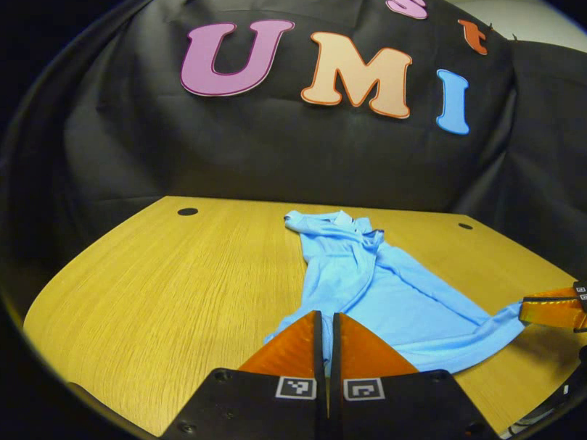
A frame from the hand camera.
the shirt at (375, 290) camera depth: 27.1 centimeters
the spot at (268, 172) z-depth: 60.2 centimeters
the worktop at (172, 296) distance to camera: 24.6 centimeters
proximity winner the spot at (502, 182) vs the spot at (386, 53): The spot at (386, 53)
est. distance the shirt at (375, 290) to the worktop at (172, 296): 25.8 centimeters
